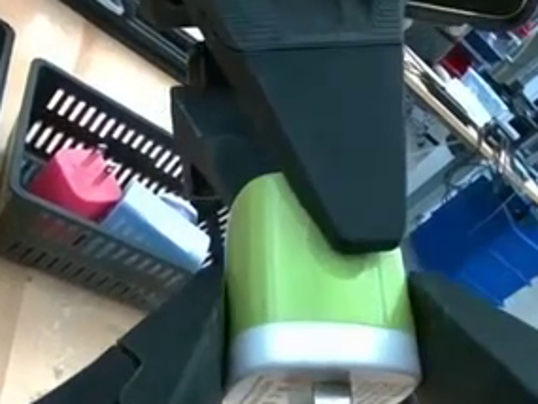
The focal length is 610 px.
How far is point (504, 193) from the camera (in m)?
2.958
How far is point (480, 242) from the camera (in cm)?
298.5
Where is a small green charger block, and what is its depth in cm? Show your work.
Pixel: (316, 299)
Opposite edges: (226, 294), (406, 297)
Size in the image = √((406 - 226)² + (297 - 294)²) = 180 px
Real size ≈ 2.7 cm
Depth = focal length × real size / size in the image = 610 × 2.7 / 180 = 9.2 cm
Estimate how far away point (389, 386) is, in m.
0.090
